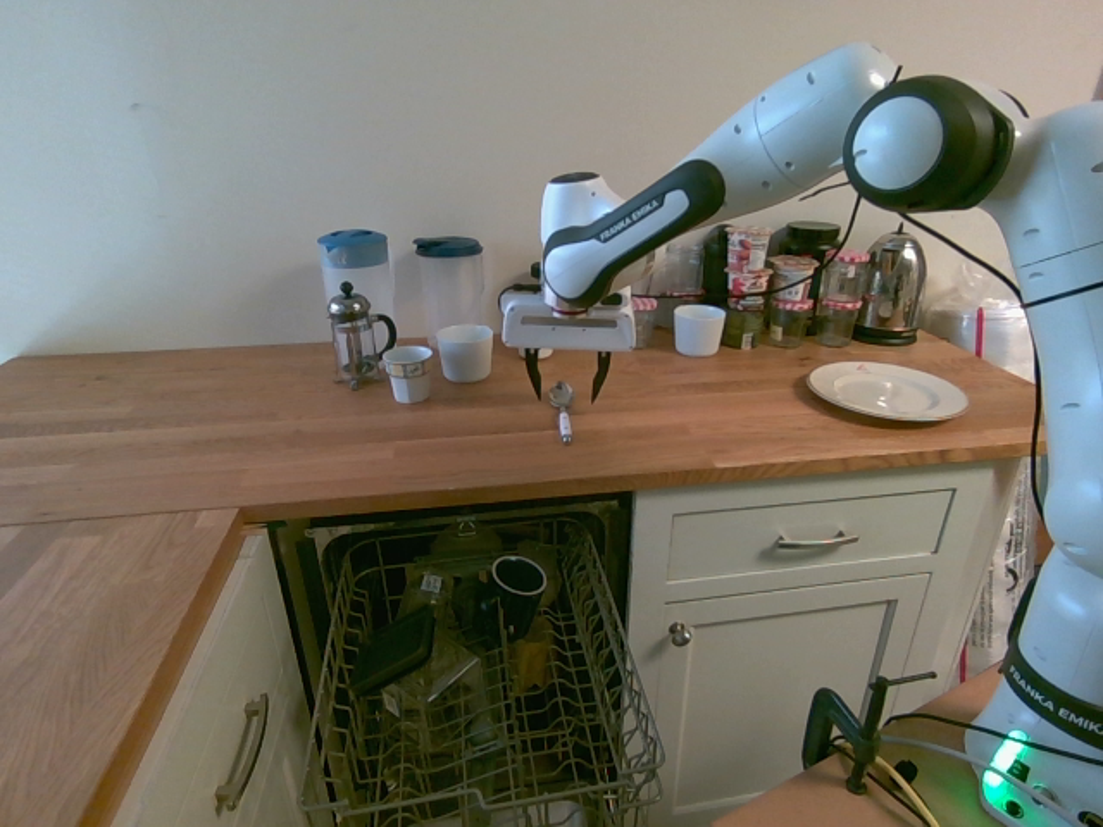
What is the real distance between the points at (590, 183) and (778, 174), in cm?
27.8
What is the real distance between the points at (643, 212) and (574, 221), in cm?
18.1
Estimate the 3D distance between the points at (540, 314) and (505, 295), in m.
0.058
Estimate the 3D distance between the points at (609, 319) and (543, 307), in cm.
9.7
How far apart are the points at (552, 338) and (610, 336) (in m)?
0.087
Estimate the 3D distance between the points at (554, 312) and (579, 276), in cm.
19.1
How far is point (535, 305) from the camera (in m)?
1.001
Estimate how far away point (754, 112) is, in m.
0.680
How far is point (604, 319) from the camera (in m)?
1.006
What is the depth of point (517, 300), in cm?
100.4
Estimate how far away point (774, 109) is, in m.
0.652
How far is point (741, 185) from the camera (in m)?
0.695
